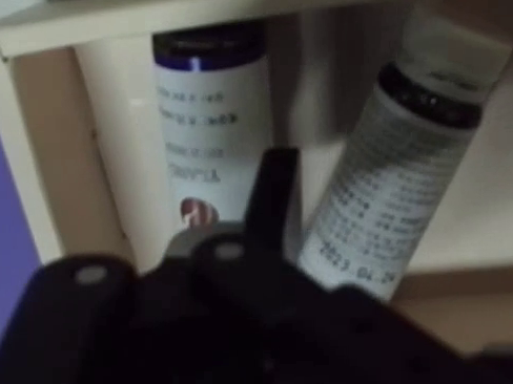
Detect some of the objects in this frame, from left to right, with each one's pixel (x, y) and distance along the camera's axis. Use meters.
white cylindrical tube: [212, 88], 0.156 m
white cylindrical tube: [411, 136], 0.153 m

